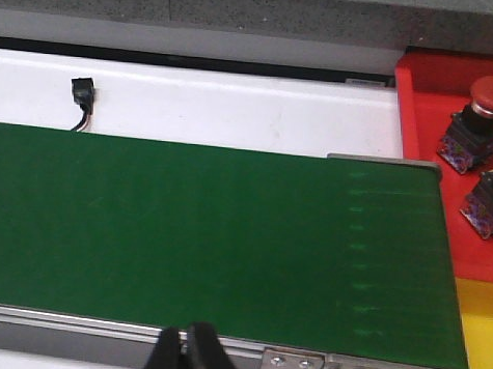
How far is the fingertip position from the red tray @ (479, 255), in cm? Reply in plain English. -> Looks like 35.8 centimeters.
